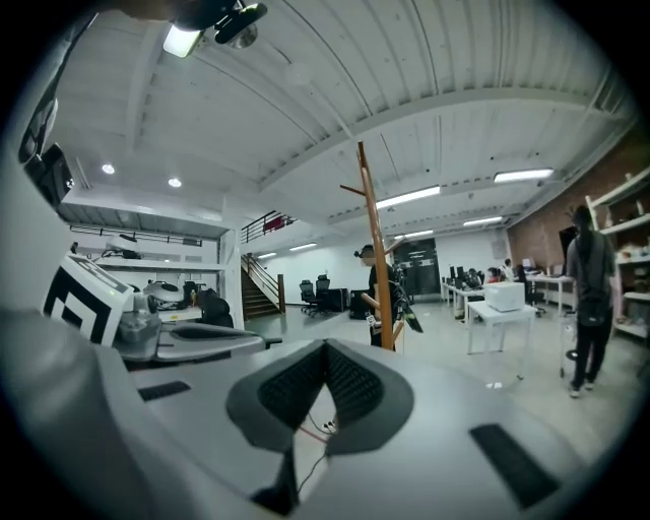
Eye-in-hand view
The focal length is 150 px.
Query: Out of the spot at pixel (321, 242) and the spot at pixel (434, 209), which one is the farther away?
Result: spot at pixel (321, 242)
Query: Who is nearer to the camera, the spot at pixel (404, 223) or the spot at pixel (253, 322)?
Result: spot at pixel (253, 322)
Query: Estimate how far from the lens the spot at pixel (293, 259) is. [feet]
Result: 18.7
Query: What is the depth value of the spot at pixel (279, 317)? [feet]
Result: 13.5
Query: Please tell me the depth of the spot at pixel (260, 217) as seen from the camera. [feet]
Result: 18.3
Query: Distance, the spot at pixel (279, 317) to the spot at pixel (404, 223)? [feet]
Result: 15.5
